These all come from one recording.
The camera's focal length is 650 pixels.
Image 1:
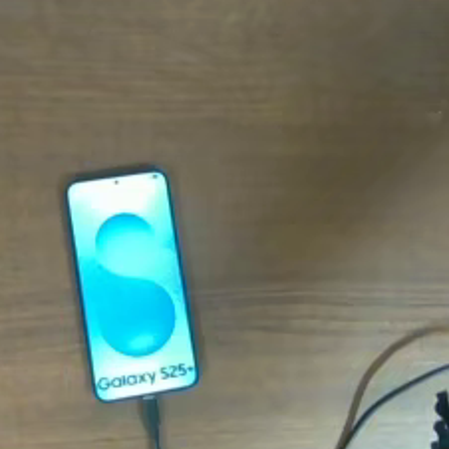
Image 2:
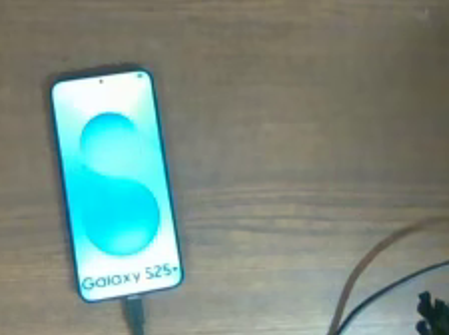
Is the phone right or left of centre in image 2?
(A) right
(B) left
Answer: B
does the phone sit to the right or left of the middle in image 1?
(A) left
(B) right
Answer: A
